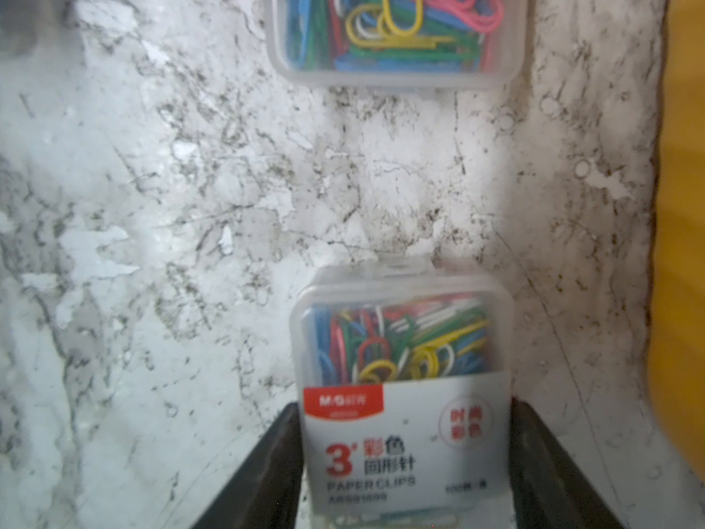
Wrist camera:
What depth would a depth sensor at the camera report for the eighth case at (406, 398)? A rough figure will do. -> Estimated at 0.09 metres.
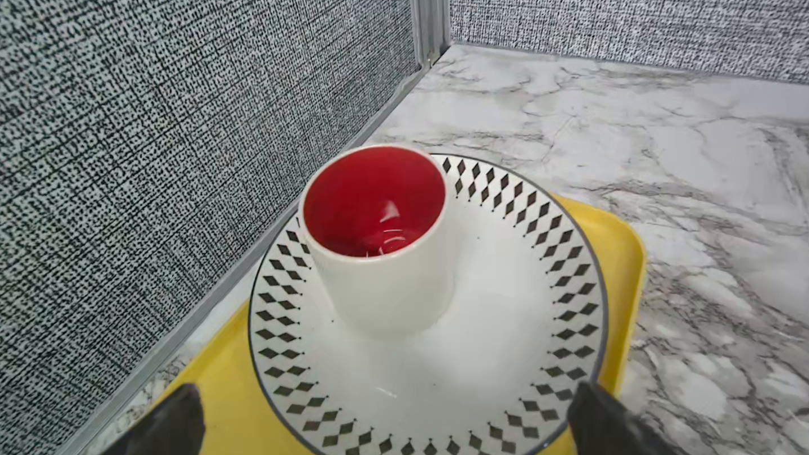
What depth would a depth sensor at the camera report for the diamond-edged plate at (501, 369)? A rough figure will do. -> Estimated at 0.21 metres.
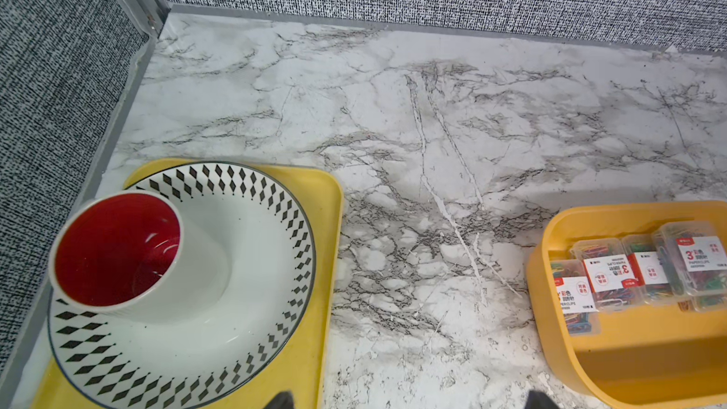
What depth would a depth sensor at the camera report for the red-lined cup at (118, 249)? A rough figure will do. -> Estimated at 0.24 metres.
